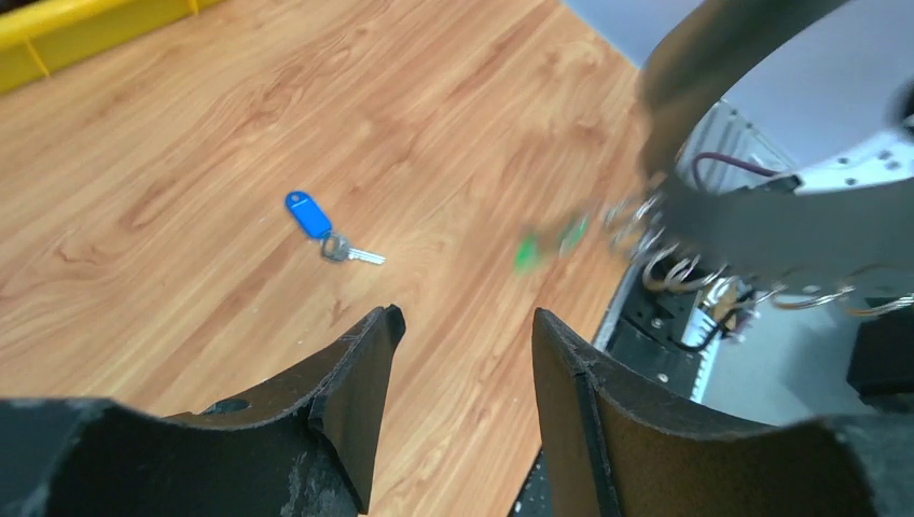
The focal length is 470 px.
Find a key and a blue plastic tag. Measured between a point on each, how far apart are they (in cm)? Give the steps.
Key: pixel (337, 252), depth ~ 38.4 cm
Blue plastic tag: pixel (303, 207), depth ~ 38.4 cm
Gap across the image ~ 4.7 cm
Depth gap = 38.4 - 38.4 = 0.0 cm
Straight-line distance = sqrt(gap across the image**2 + depth gap**2) = sqrt(4.7**2 + 0.0**2) = 4.7 cm
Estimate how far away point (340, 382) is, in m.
0.09
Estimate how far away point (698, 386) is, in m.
0.47
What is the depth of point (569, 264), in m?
0.47
